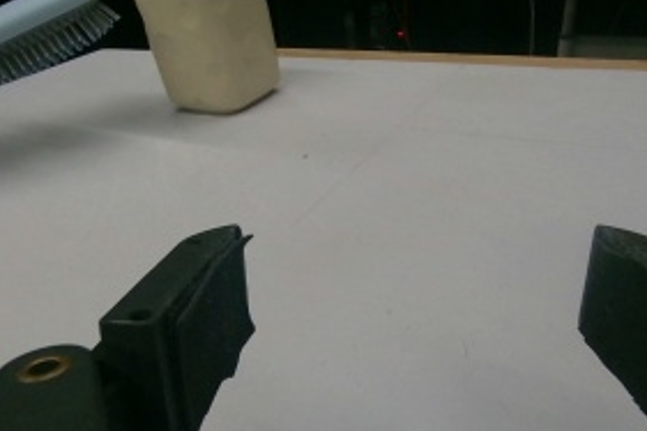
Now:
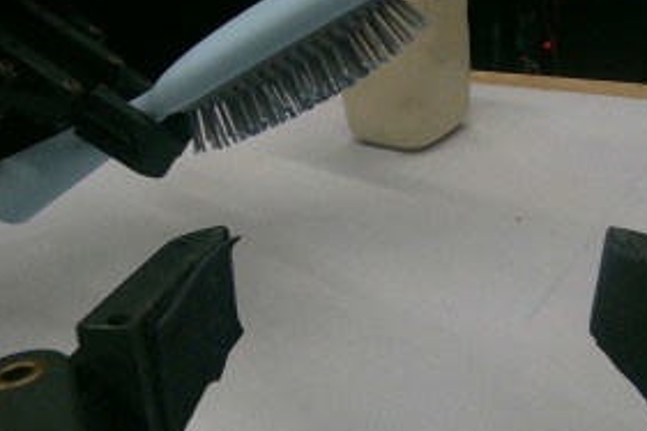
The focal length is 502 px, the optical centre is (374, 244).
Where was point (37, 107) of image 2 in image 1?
moved
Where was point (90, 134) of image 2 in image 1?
moved
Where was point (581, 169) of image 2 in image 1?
[365, 116]
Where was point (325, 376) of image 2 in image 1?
[123, 285]
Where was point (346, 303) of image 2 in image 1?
[149, 232]
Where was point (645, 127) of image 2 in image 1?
[423, 83]
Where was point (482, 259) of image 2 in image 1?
[270, 188]
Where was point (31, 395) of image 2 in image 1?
on the gripper
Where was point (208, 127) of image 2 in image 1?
out of view
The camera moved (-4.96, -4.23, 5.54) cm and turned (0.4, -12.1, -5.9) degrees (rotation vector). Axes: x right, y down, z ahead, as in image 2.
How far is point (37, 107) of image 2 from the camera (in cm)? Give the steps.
In image 1: it moved, so can't triangulate
Depth by eye ≈ 19.2 cm
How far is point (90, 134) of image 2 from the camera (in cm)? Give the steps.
In image 1: it moved, so can't triangulate
Depth by eye ≈ 20.7 cm
